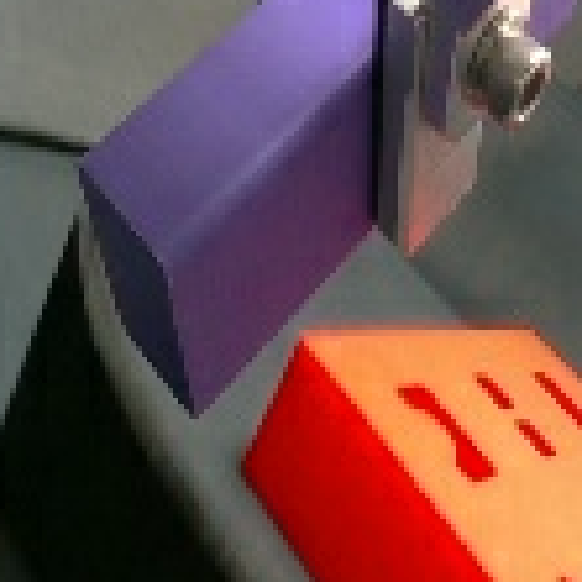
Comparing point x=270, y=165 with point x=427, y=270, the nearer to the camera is point x=270, y=165.
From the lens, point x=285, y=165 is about 11.7cm away.
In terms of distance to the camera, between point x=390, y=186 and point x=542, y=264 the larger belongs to point x=542, y=264.
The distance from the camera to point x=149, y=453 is 19.2cm.
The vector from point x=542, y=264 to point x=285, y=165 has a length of 48.9cm.
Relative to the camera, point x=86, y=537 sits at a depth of 20.5cm.
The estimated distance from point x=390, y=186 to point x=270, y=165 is 2.7cm.
